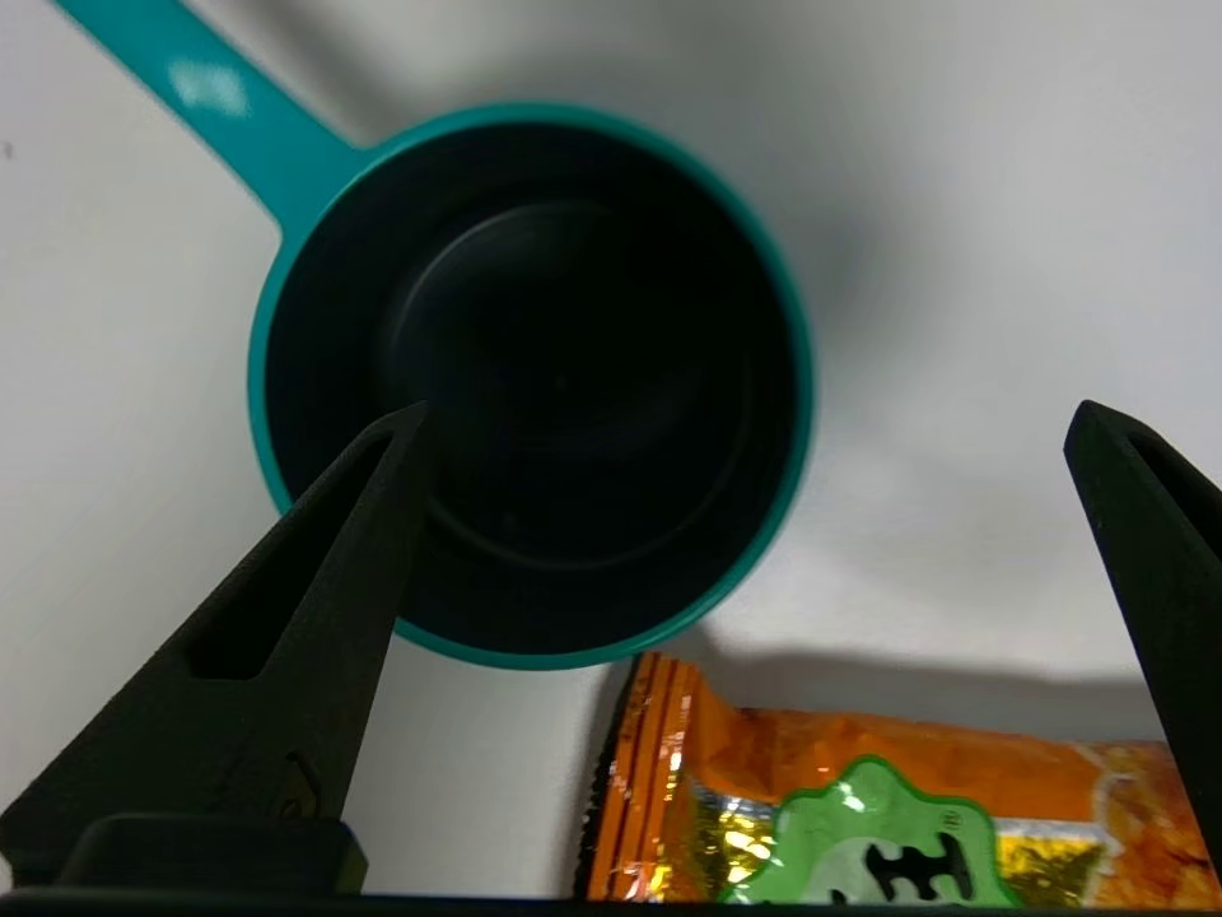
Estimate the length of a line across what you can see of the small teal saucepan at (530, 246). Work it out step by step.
Real size ≈ 9.7 cm
Edge pixels: (249, 369), (708, 170)
Apparent size = √((708 − 249)² + (369 − 170)²) = 500 px
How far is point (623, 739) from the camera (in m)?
0.209
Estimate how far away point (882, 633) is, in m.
0.238
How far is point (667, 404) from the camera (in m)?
0.226
